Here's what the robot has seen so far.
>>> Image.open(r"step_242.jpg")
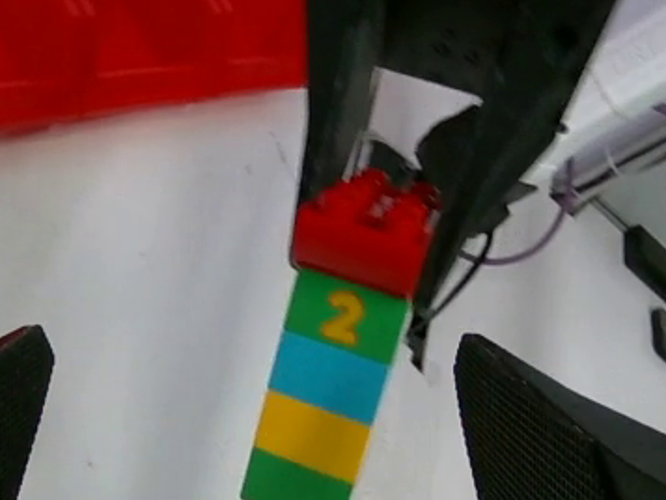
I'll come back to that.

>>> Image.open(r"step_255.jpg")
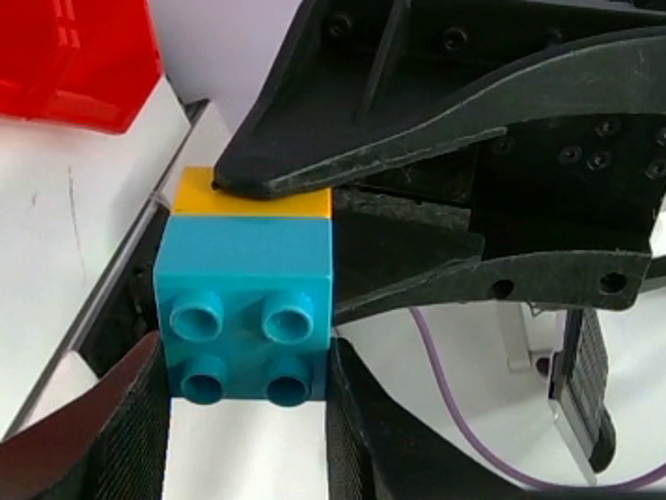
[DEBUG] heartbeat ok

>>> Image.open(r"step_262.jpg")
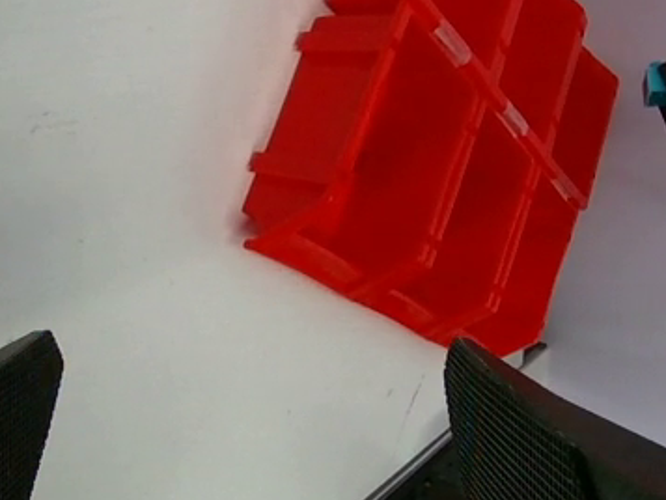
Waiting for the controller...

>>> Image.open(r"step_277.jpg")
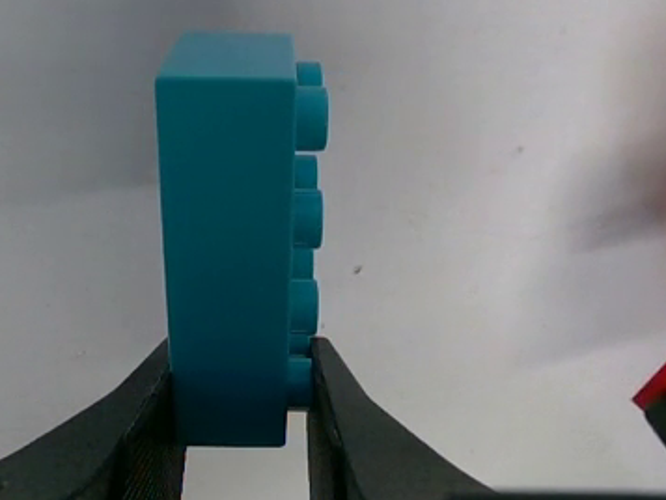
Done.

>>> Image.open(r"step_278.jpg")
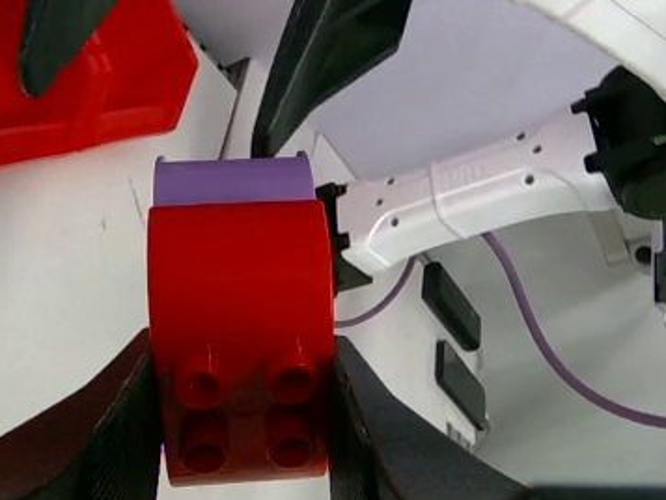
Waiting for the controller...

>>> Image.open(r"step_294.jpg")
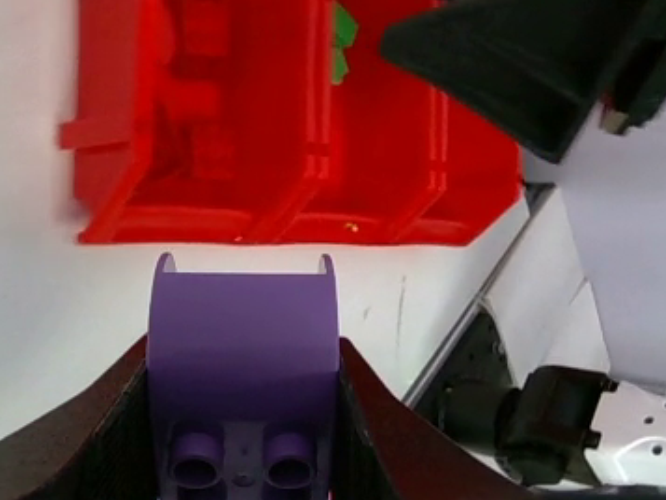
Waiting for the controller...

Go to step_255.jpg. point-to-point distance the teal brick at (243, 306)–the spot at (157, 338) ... 21 millimetres.
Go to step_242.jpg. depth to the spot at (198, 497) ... 431 millimetres.
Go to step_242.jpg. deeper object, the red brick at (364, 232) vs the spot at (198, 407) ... The spot at (198, 407).
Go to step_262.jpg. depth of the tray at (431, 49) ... 494 millimetres.
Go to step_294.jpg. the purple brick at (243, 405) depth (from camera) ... 124 millimetres.
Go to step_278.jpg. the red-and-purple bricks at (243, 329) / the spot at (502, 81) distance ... 760 millimetres.
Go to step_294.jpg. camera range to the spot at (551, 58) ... 251 millimetres.
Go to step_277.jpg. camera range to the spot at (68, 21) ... 148 millimetres.
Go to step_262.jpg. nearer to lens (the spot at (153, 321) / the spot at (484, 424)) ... The spot at (484, 424).
